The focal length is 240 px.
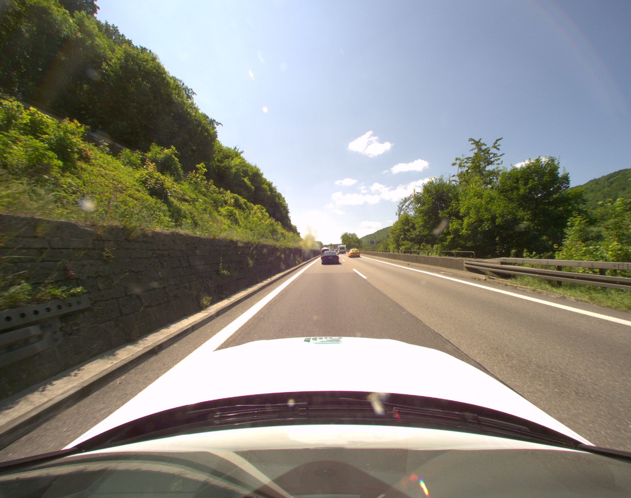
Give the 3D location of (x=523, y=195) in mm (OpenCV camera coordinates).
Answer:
(14409, -3650, 16686)

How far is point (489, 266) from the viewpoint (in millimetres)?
10868

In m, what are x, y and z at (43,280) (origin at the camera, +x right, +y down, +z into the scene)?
(-3.45, 0.41, 2.95)

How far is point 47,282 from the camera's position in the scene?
2956 mm

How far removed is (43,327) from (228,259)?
18.7 ft

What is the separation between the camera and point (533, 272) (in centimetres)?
843

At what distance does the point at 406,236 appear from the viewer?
34.1 meters

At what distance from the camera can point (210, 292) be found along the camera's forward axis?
21.3 feet

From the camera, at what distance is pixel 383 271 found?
52.3ft

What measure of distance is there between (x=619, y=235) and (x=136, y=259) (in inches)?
656

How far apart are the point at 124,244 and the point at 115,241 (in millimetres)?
197

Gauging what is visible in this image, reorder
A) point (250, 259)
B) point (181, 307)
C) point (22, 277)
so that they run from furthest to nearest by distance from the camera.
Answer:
1. point (250, 259)
2. point (181, 307)
3. point (22, 277)

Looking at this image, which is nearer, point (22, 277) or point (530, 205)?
point (22, 277)

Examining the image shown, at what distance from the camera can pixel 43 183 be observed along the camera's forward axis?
5.16 metres

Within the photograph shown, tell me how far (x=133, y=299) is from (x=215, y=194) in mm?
13799

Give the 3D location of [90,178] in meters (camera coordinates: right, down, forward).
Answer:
(-6.64, -1.97, 6.84)

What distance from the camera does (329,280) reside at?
1155 cm

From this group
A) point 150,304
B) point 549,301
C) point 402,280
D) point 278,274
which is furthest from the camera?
point 278,274

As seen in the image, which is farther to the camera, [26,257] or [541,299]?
[541,299]

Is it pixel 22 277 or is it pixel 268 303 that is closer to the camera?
pixel 22 277

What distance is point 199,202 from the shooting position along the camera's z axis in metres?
12.6

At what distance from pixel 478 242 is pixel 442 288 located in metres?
13.8

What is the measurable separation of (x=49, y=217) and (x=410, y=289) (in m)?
9.32
